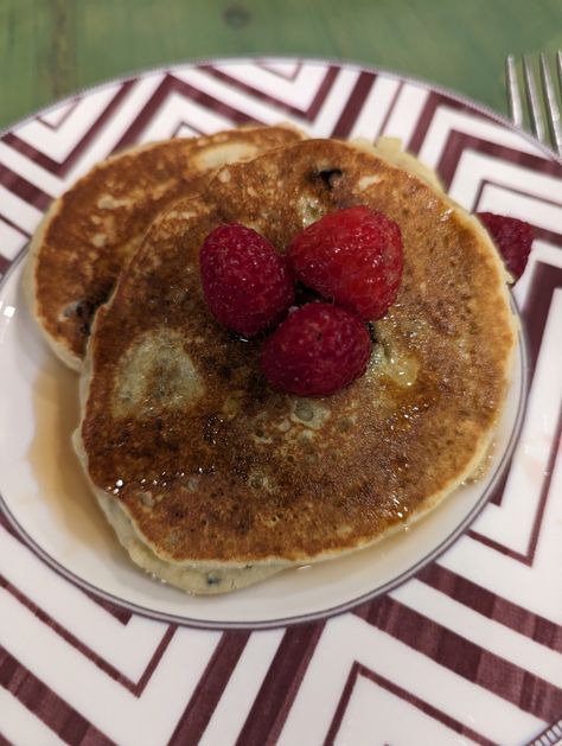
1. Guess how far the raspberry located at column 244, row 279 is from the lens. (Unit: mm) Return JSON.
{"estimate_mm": 211}
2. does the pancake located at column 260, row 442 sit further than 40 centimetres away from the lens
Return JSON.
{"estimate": false}
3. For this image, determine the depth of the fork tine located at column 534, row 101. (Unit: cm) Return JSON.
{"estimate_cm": 28.7}
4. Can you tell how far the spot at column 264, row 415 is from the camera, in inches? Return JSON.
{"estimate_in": 9.0}
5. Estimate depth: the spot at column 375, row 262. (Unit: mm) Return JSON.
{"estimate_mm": 212}
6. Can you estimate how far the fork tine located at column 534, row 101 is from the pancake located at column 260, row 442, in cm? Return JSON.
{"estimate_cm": 14.2}
